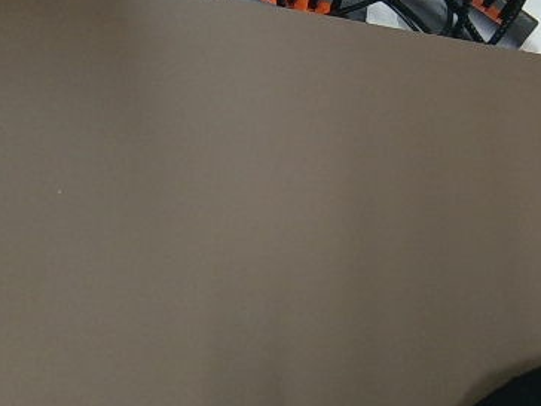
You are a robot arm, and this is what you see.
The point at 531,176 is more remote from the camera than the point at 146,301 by 5.6 centimetres.
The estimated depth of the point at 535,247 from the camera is 34.0 centimetres.
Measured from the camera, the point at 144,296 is 30.1 centimetres away.
